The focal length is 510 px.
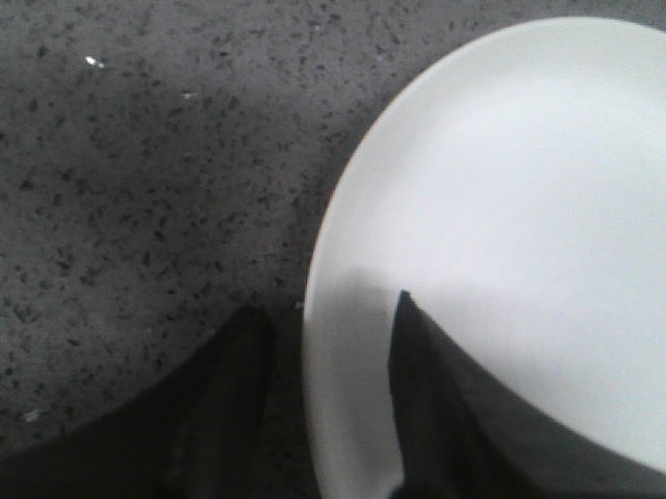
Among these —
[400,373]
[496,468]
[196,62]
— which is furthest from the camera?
[196,62]

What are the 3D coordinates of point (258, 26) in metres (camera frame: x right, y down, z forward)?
(-0.022, -0.058, 0.149)

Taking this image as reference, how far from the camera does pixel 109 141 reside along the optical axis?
5.26 inches

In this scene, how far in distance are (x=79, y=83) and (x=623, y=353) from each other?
0.574ft

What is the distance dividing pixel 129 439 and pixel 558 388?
0.409 feet

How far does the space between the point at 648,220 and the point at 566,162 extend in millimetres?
35

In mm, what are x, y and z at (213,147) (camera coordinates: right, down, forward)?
(-33, -22, 140)

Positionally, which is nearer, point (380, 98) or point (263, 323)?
point (263, 323)

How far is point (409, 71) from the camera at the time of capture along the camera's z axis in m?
0.158

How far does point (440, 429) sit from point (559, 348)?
80 mm

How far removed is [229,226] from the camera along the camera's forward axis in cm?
13.7

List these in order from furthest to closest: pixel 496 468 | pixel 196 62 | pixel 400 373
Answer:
1. pixel 196 62
2. pixel 400 373
3. pixel 496 468

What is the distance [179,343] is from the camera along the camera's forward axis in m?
0.129

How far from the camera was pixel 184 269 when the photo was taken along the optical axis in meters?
0.132

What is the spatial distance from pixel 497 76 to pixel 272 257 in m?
0.085

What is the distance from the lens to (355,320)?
132 mm

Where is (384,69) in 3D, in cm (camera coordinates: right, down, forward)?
(1.5, -4.8, 15.6)

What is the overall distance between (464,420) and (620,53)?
0.137m

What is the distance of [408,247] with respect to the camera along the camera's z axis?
0.144 m

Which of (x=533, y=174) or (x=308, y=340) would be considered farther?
(x=533, y=174)

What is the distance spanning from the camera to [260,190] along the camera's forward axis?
0.461 ft

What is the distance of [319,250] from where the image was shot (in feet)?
0.398

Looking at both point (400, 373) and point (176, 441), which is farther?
point (400, 373)
